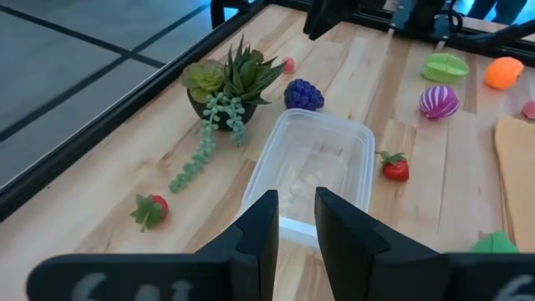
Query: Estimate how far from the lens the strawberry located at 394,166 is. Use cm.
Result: 34.3 centimeters
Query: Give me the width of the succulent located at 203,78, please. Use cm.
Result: 5.7 centimeters
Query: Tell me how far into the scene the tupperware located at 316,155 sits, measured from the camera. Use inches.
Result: 14.9 inches
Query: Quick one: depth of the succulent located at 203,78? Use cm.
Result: 35.4 centimeters
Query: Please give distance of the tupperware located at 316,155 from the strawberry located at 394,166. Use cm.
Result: 10.1 centimeters
